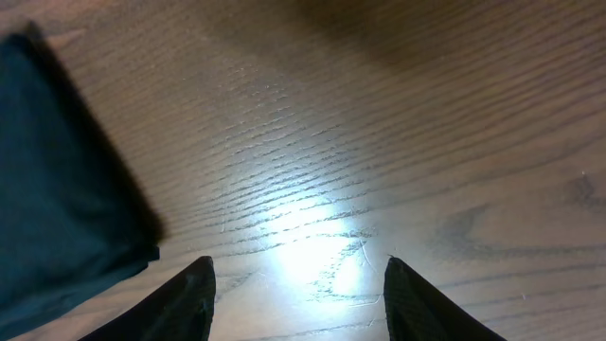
What left-right shift would put the TCP in line with the dark fabric at x=79, y=237? Report lengths in meters.
Answer: Left 0.144 metres
